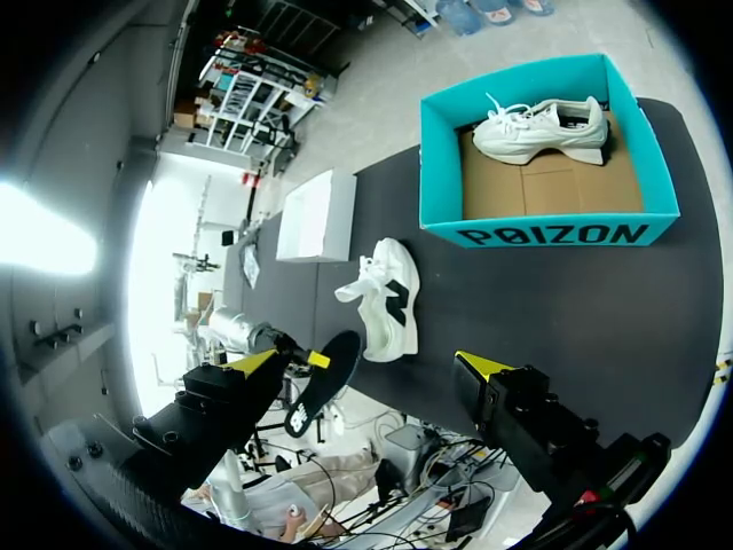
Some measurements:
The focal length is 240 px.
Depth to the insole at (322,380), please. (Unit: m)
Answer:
0.447 m
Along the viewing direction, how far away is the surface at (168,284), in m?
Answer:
3.269 m
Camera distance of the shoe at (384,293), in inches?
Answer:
20.3 in
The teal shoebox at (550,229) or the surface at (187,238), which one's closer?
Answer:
the teal shoebox at (550,229)
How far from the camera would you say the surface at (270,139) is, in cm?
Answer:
344.3 cm
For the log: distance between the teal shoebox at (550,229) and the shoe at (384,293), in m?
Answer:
0.350 m
